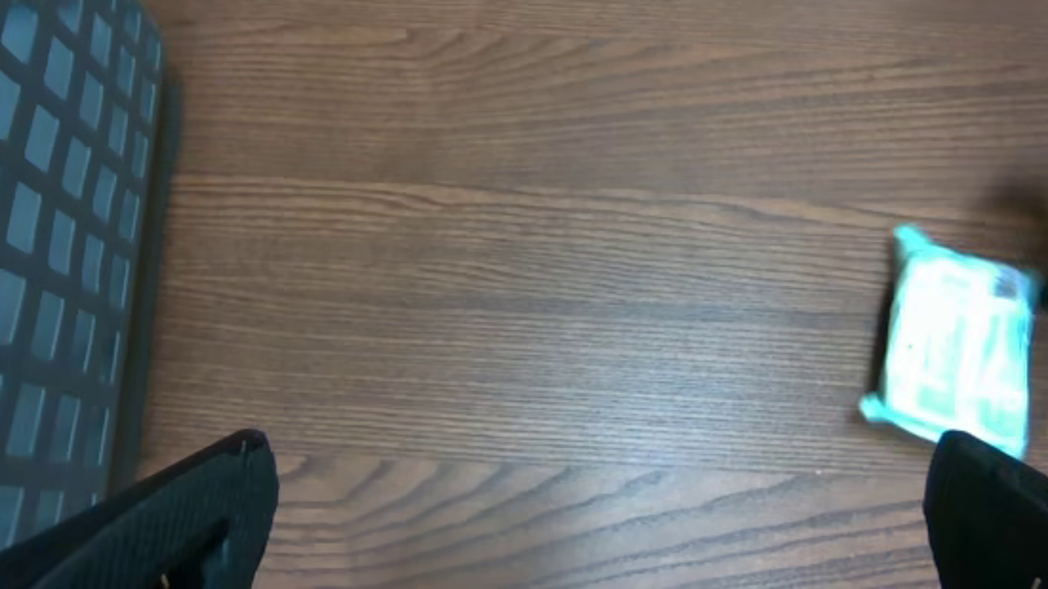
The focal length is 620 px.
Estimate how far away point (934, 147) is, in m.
0.41
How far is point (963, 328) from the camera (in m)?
0.32
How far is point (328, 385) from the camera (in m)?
0.33
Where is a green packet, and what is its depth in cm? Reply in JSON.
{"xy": [955, 372], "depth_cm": 31.4}
